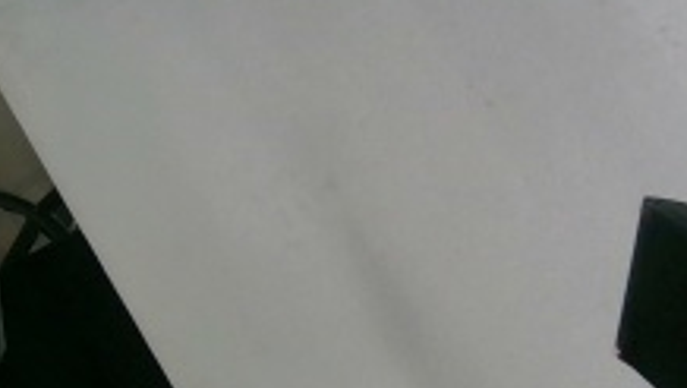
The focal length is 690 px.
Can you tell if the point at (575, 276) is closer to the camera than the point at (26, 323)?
yep
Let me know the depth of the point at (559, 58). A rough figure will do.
233 millimeters or so.
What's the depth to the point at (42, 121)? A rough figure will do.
That's 233 millimeters.
